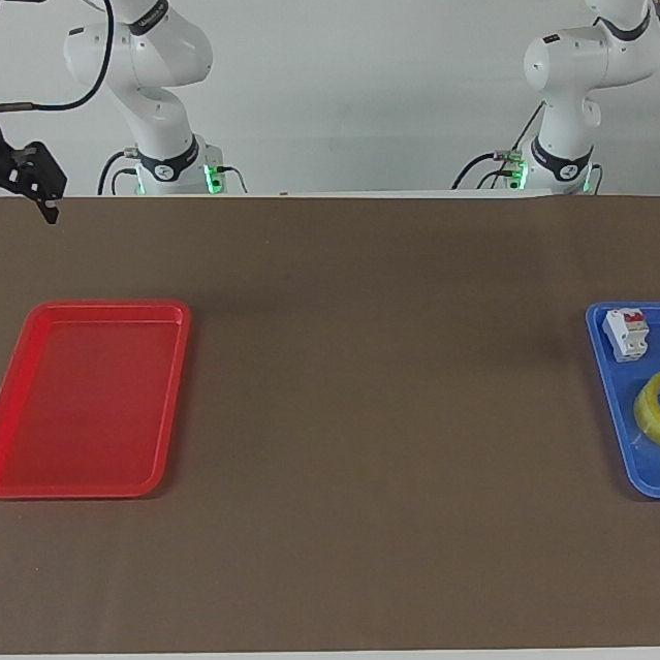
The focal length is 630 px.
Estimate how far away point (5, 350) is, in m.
1.01
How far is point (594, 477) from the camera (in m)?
0.92
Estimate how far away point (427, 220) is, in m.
1.22
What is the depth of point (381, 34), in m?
1.63
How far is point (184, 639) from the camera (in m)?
0.79
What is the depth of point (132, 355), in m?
1.02
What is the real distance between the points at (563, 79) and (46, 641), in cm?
115.7
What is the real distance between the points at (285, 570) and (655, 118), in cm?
169.2
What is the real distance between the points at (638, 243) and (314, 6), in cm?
97.1
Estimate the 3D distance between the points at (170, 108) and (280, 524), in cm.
80.0
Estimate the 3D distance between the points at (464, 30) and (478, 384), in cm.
105.0
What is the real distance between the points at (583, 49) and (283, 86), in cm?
89.9
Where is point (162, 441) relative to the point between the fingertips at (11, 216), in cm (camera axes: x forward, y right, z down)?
21.2, 10.1, 29.5
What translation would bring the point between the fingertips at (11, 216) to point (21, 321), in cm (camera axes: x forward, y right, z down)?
33.2, -17.2, 12.0
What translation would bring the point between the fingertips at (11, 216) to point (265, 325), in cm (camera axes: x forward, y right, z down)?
35.3, 22.9, 12.7
